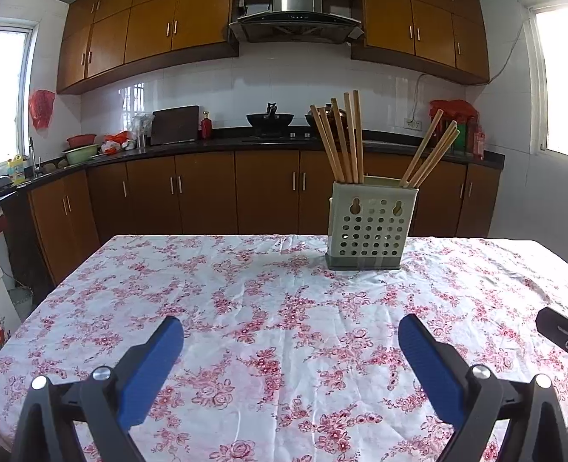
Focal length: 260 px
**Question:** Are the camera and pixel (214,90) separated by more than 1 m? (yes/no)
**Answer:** yes

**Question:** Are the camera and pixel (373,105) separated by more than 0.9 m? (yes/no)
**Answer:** yes

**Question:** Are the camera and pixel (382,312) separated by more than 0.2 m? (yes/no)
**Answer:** yes

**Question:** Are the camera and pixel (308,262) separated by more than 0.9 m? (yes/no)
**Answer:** no

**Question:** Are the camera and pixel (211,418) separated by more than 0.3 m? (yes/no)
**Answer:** no

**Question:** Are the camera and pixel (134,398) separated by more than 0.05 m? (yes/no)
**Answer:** yes

